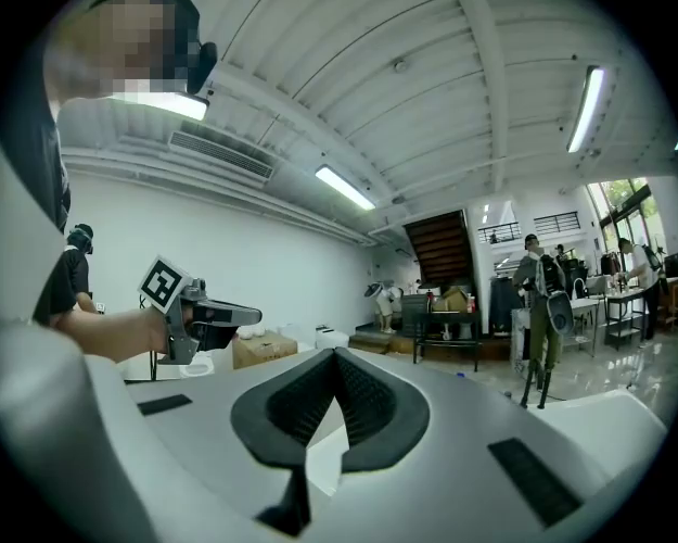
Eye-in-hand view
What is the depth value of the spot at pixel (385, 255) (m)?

~5.68 meters

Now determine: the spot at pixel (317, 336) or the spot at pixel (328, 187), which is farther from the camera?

the spot at pixel (317, 336)

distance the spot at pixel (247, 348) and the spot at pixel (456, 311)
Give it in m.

~3.08 meters

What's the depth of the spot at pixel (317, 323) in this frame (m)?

~3.17 meters

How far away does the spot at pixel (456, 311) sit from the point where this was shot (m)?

~2.41 meters

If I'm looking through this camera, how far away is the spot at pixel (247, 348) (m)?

~1.56 meters

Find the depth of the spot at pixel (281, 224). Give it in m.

~2.79 meters

